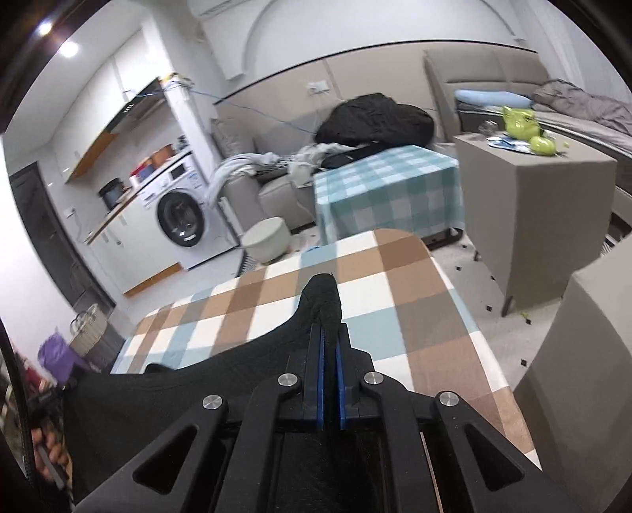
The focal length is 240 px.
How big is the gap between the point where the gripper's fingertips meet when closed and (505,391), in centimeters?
15.9

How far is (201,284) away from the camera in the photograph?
1.717 m

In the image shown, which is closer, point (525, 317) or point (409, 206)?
point (525, 317)

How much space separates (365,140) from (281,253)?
2.885ft

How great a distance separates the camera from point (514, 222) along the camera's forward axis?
16.12 inches

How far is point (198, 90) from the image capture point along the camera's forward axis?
1612 millimetres

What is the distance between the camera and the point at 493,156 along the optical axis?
1.338 feet

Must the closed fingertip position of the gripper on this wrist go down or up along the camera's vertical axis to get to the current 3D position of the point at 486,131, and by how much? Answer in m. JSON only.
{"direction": "up", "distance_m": 0.472}

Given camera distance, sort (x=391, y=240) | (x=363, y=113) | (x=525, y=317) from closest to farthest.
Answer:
1. (x=391, y=240)
2. (x=525, y=317)
3. (x=363, y=113)

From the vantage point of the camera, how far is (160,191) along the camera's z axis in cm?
163.9

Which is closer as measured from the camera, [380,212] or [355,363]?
[355,363]

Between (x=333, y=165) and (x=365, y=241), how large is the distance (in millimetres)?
1036

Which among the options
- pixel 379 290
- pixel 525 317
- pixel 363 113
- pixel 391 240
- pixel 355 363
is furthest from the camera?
pixel 363 113

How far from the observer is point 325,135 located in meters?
1.456

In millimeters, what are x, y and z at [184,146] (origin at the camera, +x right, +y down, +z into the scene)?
(-1185, -1052, 1607)

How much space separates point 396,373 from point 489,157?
0.546 metres

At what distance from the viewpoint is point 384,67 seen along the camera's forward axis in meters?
1.656

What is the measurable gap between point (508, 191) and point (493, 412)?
0.485 metres

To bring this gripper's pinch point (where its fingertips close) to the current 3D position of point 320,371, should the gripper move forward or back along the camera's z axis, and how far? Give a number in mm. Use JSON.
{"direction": "back", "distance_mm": 45}

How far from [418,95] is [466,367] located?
2.604 meters

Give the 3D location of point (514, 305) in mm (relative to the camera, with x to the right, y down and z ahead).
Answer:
(665, 125, 628)

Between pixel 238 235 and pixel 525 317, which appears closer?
pixel 525 317

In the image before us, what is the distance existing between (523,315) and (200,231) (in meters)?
2.146

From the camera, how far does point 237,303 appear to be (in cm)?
38.6

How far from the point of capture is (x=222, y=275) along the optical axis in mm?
1691

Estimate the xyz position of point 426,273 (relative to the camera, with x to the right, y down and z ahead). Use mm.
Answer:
(128, 6, 279)

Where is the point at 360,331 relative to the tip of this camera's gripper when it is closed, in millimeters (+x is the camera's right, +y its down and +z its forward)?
(40, 31, 123)
